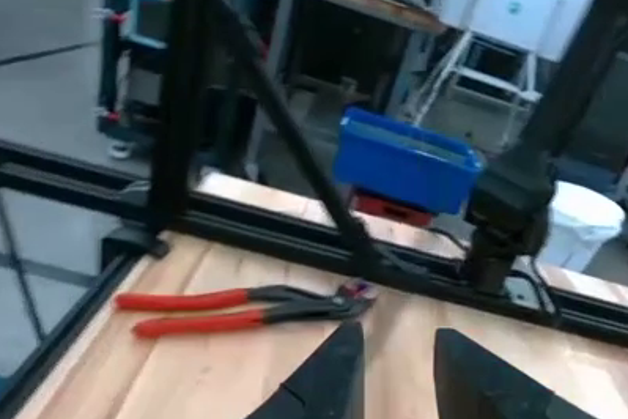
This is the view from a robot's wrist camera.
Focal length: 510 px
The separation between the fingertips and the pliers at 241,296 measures 36.7 cm.
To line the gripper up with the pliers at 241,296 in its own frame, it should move 11.2 cm to the left and 13.7 cm down.
